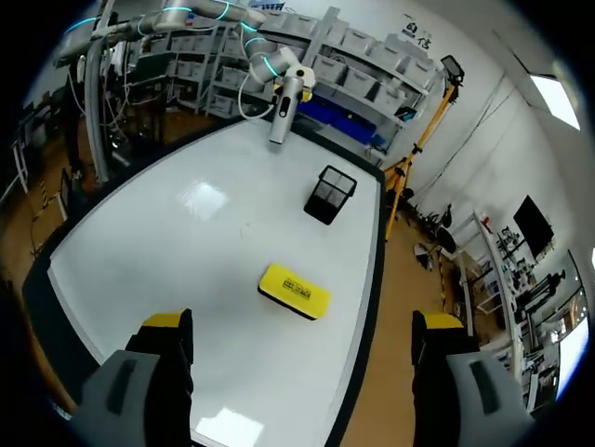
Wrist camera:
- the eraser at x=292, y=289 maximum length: 4.5 in.
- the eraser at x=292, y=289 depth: 11.5 in.
